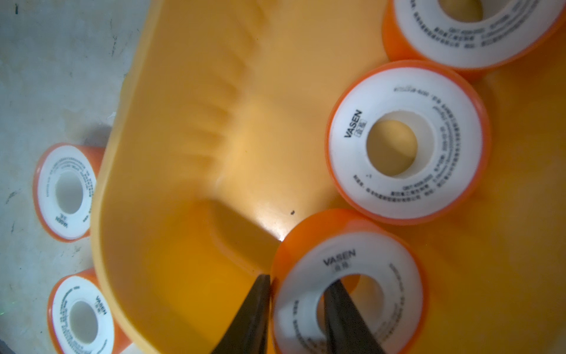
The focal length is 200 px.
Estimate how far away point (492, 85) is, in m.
0.096
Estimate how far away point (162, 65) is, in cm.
8.6
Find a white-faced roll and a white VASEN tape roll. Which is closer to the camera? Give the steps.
White-faced roll: at (67, 167), depth: about 14.8 cm
White VASEN tape roll: at (415, 87), depth: about 9.0 cm
Compare the depths: 9.0 < 14.8
Closer: white VASEN tape roll
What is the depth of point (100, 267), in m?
0.085
